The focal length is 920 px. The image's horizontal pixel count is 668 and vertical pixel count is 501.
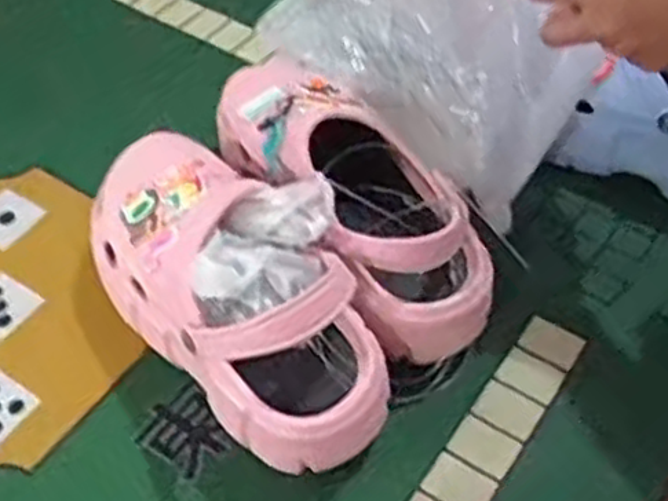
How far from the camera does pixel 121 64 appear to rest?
833mm

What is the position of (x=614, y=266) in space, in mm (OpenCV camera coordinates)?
(203, 11, 655)

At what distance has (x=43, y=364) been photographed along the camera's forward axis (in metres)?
0.620

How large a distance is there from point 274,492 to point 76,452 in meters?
0.128

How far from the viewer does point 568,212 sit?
69.8 cm

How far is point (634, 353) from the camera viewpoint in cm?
60.7

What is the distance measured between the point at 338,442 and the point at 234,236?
137mm

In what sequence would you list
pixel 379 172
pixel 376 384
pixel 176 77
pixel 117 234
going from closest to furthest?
pixel 376 384
pixel 117 234
pixel 379 172
pixel 176 77

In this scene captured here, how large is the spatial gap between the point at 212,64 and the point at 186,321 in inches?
13.10

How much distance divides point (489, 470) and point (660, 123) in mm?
285

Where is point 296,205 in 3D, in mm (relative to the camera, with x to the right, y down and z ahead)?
(-22, -27, 552)

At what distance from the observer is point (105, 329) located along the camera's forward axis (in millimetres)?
635

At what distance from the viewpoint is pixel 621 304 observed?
0.632 metres

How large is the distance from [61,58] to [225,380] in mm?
451

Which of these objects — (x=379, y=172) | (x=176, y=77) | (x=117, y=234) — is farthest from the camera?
(x=176, y=77)

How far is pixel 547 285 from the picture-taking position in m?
0.632

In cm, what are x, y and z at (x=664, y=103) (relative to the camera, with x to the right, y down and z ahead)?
(23.7, -10.5, 64.9)

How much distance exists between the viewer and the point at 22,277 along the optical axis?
2.180 feet

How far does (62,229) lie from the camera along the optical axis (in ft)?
2.244

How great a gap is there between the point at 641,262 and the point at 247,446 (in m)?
0.317

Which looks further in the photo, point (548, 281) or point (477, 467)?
point (548, 281)

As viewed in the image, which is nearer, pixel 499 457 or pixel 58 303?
pixel 499 457

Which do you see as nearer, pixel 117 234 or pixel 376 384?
pixel 376 384
